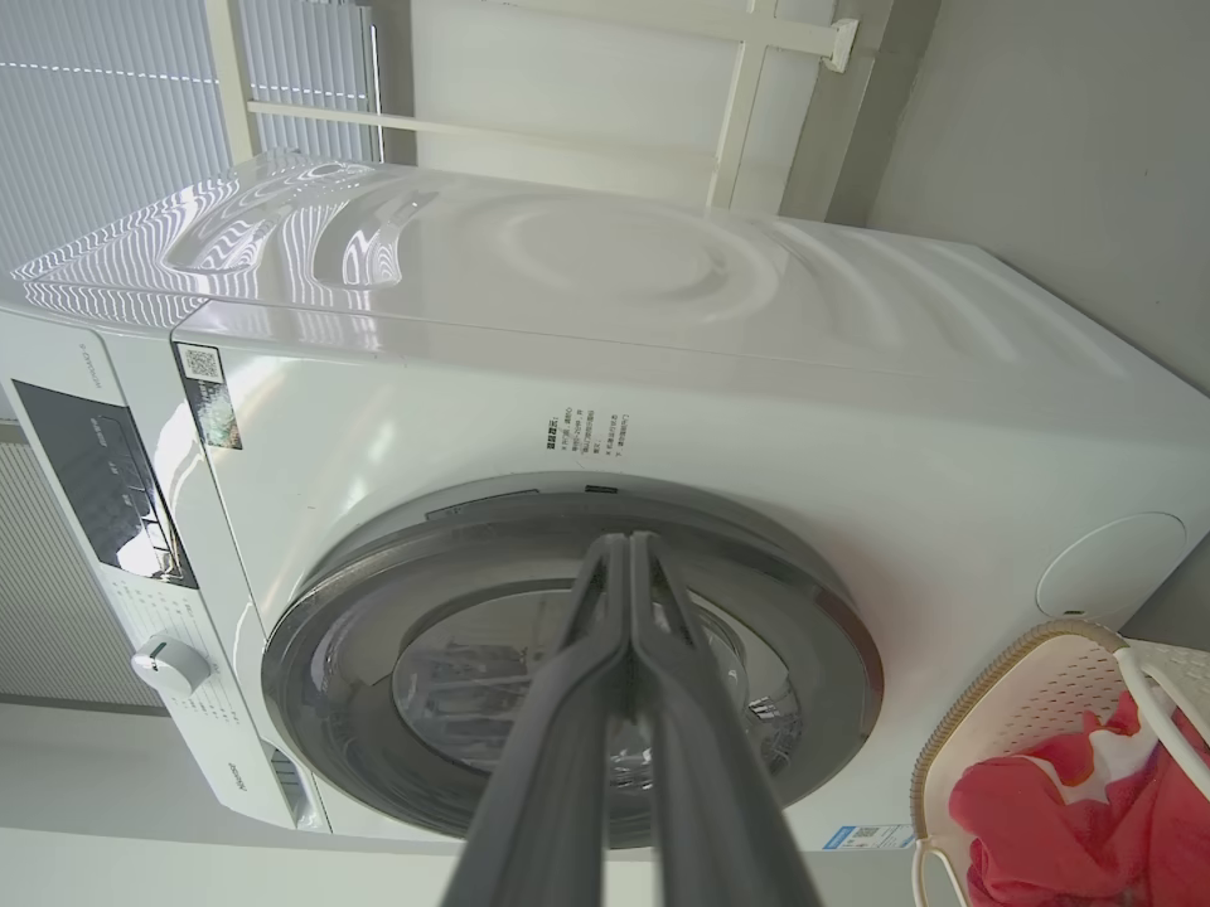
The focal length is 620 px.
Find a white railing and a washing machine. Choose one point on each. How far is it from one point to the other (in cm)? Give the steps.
White railing: pixel (808, 42), depth ≈ 100.8 cm
Washing machine: pixel (377, 376), depth ≈ 35.4 cm
Difference across the image ≈ 79.2 cm
Depth difference = 100.8 - 35.4 = 65.4 cm
Straight-line distance = √(difference across the image² + depth difference²) = √(79.2² + 65.4²) = 102.7 cm
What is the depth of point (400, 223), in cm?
52.8
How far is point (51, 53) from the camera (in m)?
1.022
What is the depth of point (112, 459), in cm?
40.1
